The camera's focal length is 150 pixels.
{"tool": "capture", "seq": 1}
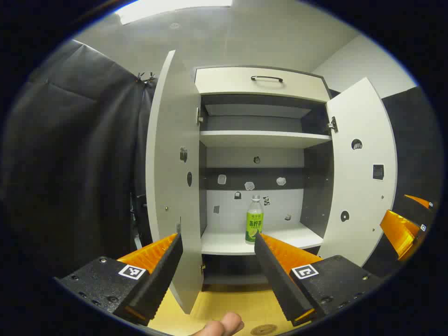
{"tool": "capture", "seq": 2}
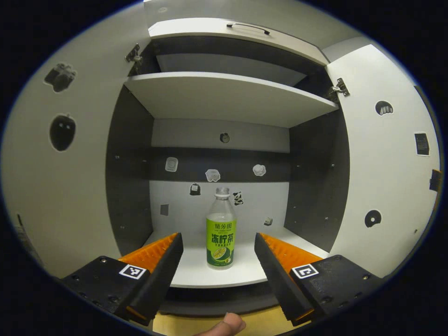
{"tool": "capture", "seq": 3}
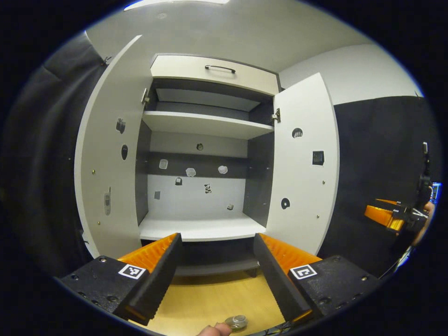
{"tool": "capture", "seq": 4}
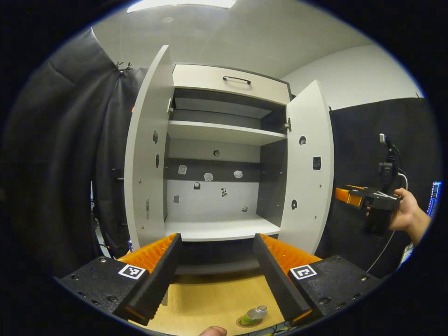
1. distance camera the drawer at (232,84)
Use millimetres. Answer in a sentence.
The z-distance from the camera to the drawer at (232,84) is 490 mm.
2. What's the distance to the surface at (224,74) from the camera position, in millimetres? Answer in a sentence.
The surface at (224,74) lies at roughly 483 mm from the camera.
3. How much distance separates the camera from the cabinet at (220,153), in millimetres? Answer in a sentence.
Along the camera's viewing axis, the cabinet at (220,153) is 759 mm out.
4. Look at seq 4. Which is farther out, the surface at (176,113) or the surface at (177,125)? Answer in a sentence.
Checking the surface at (176,113) against the surface at (177,125), the farther from the camera turns out to be the surface at (176,113).
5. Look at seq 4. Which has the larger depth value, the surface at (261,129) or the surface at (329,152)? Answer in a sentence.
Of the pair the surface at (261,129) and the surface at (329,152), the one farther out is the surface at (261,129).
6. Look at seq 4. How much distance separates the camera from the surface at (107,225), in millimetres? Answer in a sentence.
From the lens, the surface at (107,225) is about 607 mm away.
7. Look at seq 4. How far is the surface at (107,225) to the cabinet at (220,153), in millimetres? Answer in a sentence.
Between the surface at (107,225) and the cabinet at (220,153), the distance is 815 mm.
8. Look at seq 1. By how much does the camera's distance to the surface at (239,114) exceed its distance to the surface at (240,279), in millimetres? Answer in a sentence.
The depth of the surface at (239,114) minus the depth of the surface at (240,279) comes out to 210 mm.
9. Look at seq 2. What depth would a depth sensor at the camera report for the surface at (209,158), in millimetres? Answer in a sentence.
The distance between the lens and the surface at (209,158) is 459 mm.
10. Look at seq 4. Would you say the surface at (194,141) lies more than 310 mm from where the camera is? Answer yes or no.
Yes.
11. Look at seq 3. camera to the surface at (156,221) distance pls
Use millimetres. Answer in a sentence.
The surface at (156,221) has a depth from the camera of 531 mm.
